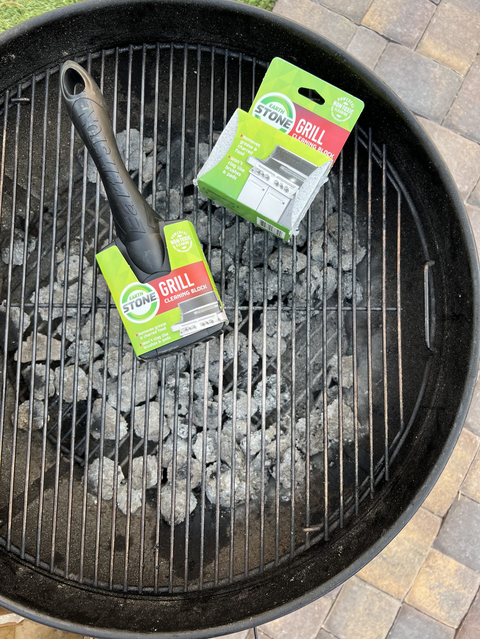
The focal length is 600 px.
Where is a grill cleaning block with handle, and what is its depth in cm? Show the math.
Pixel: (144, 244)
Endpoints: (68, 61), (188, 347)
Size in pixels = sqrt((188 - 68)**2 + (347 - 61)**2) = 310 px
Physical size ~ 28.8 cm
Distance = focal length * physical size / size in pixels = 600 * 28.8 / 310 = 55.7 cm
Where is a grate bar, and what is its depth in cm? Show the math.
Pixel: (21, 307)
Endpoints: (21, 553), (32, 77)
Size in pixels = sqrt((32 - 21)**2 + (553 - 77)**2) = 476 px
Physical size ~ 49.0 cm
Distance = focal length * physical size / size in pixels = 600 * 49.0 / 476 = 61.8 cm
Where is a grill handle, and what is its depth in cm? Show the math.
Pixel: (114, 173)
Endpoints: (66, 62), (158, 275)
Size in pixels = sqrt((158 - 66)**2 + (275 - 62)**2) = 232 px
Physical size ~ 19.2 cm
Distance = focal length * physical size / size in pixels = 600 * 19.2 / 232 = 49.7 cm
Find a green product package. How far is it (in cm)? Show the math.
Pixel: (280, 148)
Endpoints: (237, 213), (325, 81)
Size in pixels = sqrt((325 - 237)**2 + (213 - 81)**2) = 159 px
Physical size ~ 15.1 cm
Distance = focal length * physical size / size in pixels = 600 * 15.1 / 159 = 57.0 cm
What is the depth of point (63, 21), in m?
0.58
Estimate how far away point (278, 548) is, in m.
0.59
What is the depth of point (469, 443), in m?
0.73
